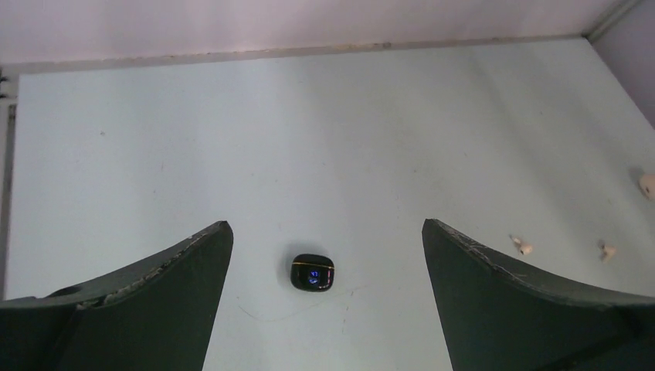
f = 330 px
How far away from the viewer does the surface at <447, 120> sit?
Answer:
0.579 metres
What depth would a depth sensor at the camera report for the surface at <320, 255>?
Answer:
0.418 metres
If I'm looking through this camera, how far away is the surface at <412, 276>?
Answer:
0.449 metres
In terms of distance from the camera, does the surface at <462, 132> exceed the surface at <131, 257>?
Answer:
Yes
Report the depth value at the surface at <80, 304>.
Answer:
0.062 metres
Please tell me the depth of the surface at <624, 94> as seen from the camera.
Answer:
0.715 metres
